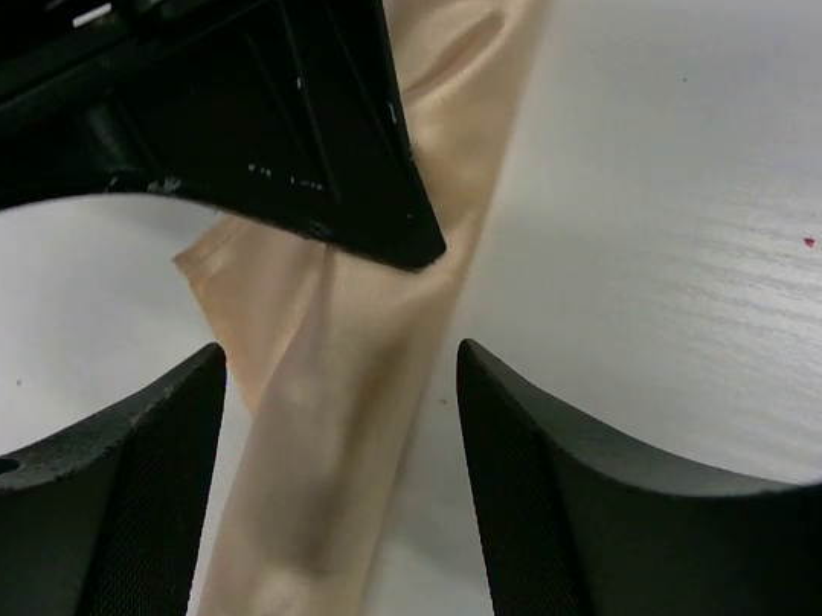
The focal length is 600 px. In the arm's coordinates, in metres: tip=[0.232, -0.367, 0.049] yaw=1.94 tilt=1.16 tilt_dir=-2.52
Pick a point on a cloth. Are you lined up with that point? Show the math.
Cloth: at (331, 334)
Where the gripper would land if lowered straight down: (379, 361)
Offset right in the image ~ -0.012 m
Offset up in the image ~ 0.008 m
Image right, in the arm's axes = (cos(yaw), sin(yaw)) = (cos(1.94), sin(1.94)) = (-0.361, 0.933)
Image up, in the arm's axes = (-sin(yaw), cos(yaw)) = (-0.933, -0.361)
Move = offset right * image right + offset up * image up = -0.012 * (-0.361, 0.933) + 0.008 * (-0.933, -0.361) = (-0.003, -0.014) m
New position = tip + move = (0.232, -0.367) + (-0.003, -0.014) = (0.229, -0.381) m
Distance to move = sqrt((-0.003)**2 + (-0.014)**2) = 0.014 m
Lined up (within 0.02 m)? 0.014 < 0.02, so yes
